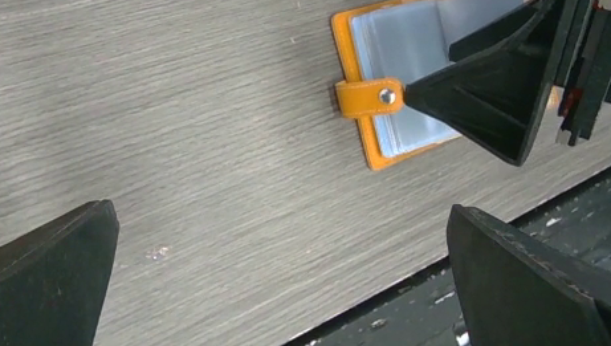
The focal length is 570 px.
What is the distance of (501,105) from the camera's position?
305 mm

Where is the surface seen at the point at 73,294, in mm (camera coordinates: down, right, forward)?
(25, -48, 120)

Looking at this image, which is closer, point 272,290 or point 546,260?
point 546,260

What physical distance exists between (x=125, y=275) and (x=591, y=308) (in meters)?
0.266

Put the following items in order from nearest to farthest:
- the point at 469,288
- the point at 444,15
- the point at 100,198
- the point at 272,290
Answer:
the point at 469,288, the point at 100,198, the point at 272,290, the point at 444,15

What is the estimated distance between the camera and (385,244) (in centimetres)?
38.8

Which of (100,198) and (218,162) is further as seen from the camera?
(218,162)

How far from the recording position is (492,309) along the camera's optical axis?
11.9 centimetres

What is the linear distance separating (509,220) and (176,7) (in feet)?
0.960

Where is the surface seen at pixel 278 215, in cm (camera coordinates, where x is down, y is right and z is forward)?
(2.5, -1.6, 35.0)

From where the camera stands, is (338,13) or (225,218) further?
(338,13)

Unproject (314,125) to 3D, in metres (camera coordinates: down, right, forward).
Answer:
(-0.030, 0.006, 0.358)

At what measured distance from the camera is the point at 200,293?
0.328 m

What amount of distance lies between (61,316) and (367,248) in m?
0.284

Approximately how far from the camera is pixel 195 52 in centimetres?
31.9

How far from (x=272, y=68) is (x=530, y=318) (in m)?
0.264

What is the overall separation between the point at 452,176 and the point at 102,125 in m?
0.244

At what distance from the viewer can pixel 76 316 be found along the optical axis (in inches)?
4.76

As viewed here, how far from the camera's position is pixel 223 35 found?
326 millimetres

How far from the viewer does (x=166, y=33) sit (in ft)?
1.020

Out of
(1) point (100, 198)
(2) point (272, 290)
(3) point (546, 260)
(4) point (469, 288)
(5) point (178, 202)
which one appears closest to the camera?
(3) point (546, 260)

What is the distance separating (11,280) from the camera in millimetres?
93

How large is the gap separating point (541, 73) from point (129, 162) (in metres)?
0.216
